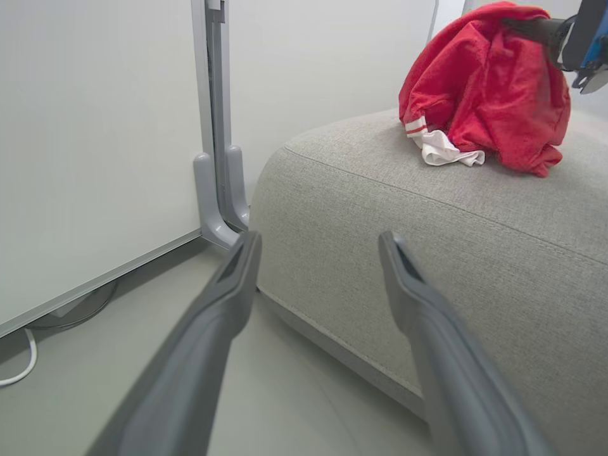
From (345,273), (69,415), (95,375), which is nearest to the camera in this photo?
(345,273)

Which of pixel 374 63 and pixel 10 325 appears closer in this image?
pixel 10 325

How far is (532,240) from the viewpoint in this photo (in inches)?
9.58

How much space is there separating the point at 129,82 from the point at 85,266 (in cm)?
29.9

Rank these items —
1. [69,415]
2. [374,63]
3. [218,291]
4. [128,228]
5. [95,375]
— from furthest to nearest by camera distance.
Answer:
1. [374,63]
2. [128,228]
3. [95,375]
4. [69,415]
5. [218,291]

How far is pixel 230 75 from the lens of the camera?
60.4 centimetres

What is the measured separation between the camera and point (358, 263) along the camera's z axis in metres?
0.341

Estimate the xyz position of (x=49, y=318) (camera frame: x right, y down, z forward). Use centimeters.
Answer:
(-43.1, 15.5, 55.2)

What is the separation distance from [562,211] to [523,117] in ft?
0.314

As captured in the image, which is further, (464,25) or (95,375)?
(95,375)

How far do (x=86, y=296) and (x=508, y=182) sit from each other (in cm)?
69.3

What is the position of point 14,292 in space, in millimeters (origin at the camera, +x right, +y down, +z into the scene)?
(-407, 91, 455)

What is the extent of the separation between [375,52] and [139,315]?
38.54 inches

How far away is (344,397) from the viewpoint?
0.468 metres

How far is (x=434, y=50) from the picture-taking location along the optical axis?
316 millimetres

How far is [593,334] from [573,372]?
0.038 meters

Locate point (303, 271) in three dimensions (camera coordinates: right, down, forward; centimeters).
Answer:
(0.1, 5.6, 40.3)

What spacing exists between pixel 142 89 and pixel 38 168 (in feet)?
0.598

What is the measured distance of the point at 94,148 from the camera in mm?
468

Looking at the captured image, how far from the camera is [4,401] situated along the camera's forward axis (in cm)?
44.3

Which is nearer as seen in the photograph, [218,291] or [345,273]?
[218,291]

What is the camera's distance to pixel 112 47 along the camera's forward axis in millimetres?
434

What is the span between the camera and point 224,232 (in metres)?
0.700
